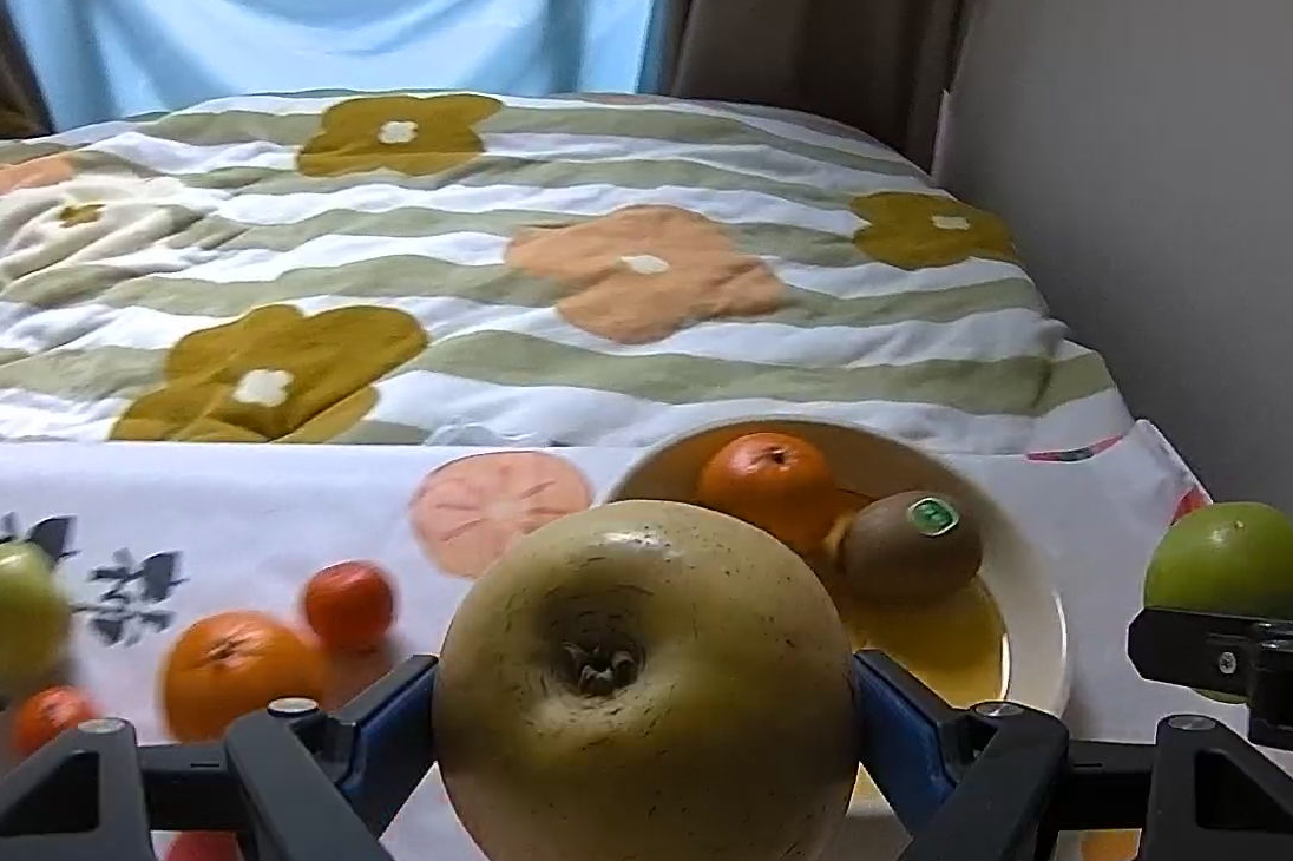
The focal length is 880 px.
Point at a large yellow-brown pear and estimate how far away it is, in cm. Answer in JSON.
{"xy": [647, 703], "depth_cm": 11.0}
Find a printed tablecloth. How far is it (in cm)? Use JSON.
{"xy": [192, 503], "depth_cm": 37.1}
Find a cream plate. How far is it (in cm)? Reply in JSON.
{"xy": [1036, 597], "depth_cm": 34.5}
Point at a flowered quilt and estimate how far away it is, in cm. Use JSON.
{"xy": [428, 267], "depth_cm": 87.7}
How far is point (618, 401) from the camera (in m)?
0.752
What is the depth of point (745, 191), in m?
1.082
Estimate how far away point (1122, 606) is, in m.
0.378
